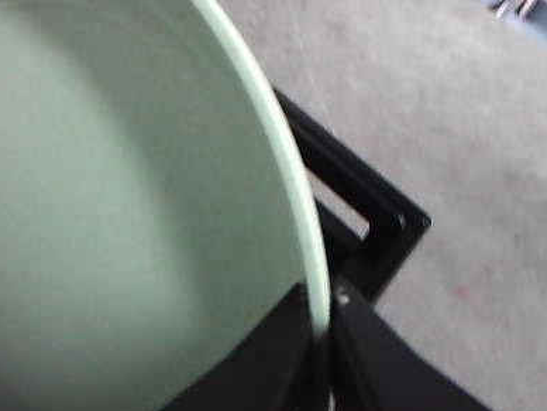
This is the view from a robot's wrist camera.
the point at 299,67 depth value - 535 millimetres
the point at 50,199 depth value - 170 millimetres
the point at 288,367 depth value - 95 millimetres
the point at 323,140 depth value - 340 millimetres
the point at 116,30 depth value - 146 millimetres
